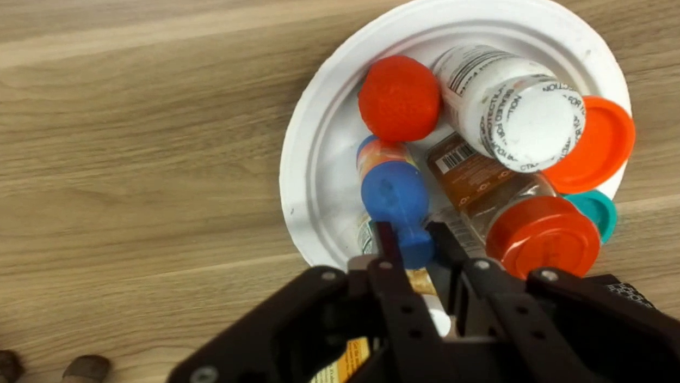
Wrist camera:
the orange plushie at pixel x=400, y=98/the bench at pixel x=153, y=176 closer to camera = The orange plushie.
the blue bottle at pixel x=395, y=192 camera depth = 0.181 metres.
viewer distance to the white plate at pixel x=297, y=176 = 0.239 metres.
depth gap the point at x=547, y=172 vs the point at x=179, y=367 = 0.125 metres.
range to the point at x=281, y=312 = 0.102 metres.
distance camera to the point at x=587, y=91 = 0.233 metres.
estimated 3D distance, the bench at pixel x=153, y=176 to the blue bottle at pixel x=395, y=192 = 0.162 metres.
